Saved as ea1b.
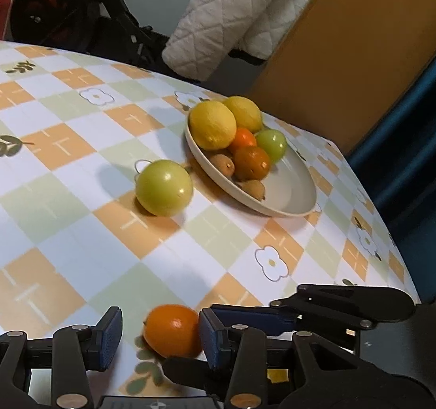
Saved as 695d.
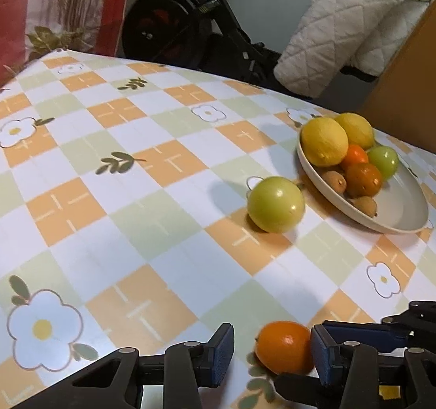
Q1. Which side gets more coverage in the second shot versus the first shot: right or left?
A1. left

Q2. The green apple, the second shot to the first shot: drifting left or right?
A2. left

